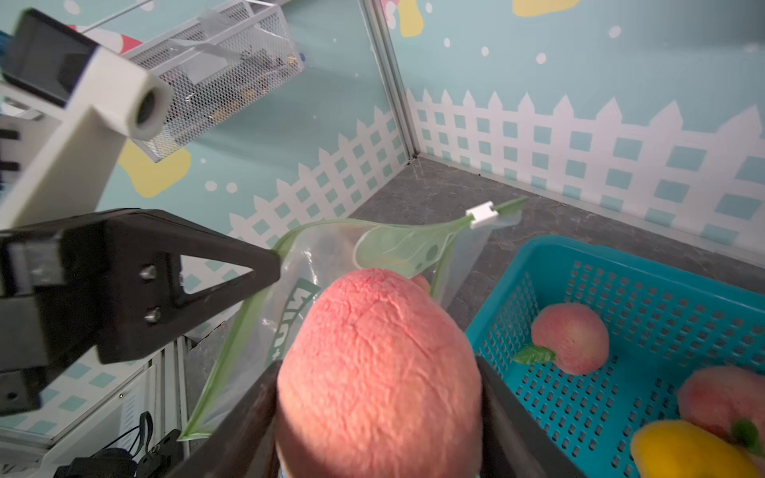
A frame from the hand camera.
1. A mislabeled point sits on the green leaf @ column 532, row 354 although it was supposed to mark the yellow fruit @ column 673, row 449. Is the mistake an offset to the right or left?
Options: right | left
left
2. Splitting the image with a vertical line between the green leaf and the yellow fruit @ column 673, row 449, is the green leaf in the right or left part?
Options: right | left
left
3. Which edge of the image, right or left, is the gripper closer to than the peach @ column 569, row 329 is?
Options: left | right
left
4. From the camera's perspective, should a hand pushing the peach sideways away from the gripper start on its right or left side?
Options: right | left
left
